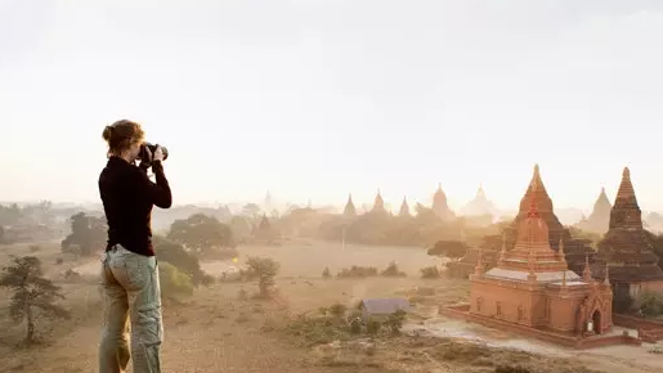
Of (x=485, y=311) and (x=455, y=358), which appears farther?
(x=485, y=311)

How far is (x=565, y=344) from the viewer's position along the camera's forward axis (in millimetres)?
20097

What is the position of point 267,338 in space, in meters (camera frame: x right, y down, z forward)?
(-2.28, 5.42, 21.19)

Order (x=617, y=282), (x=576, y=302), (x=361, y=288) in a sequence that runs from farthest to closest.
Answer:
(x=361, y=288), (x=617, y=282), (x=576, y=302)

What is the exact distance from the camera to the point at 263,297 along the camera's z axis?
3056 cm

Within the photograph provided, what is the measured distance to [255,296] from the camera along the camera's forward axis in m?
30.8

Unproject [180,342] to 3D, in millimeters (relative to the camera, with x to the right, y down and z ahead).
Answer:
(-5111, 5318, 20385)

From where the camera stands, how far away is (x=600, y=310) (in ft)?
71.8

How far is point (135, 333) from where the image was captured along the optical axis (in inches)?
166

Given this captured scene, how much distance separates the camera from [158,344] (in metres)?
4.32

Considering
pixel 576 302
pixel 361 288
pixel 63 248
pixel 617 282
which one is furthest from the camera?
pixel 63 248

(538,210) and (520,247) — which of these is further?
(538,210)

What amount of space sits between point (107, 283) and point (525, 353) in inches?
670

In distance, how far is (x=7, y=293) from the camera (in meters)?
28.6

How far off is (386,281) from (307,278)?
5.49 meters

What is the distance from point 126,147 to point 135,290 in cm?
103

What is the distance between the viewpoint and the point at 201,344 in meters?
20.2

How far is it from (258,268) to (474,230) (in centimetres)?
3107

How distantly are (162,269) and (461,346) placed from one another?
14795mm

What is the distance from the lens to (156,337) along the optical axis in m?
4.31

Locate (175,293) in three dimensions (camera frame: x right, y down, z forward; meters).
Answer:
(-7.14, 4.94, 27.49)

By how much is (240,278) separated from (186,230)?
638 inches
